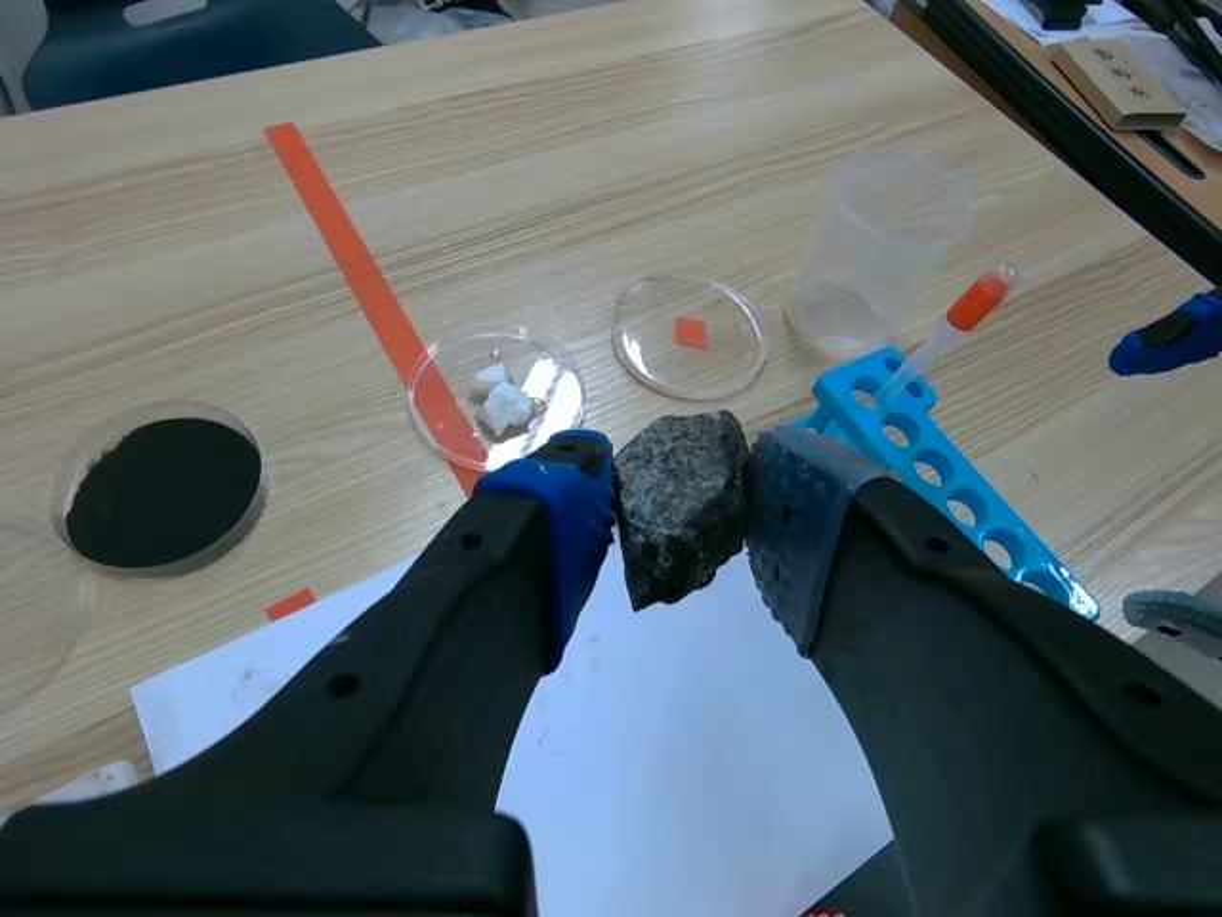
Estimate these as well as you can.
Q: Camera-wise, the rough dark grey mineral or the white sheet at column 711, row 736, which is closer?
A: rough dark grey mineral
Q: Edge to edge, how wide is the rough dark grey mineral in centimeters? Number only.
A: 2.6
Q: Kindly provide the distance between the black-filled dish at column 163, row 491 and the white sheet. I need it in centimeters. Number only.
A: 27.1
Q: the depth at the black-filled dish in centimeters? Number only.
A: 34.2
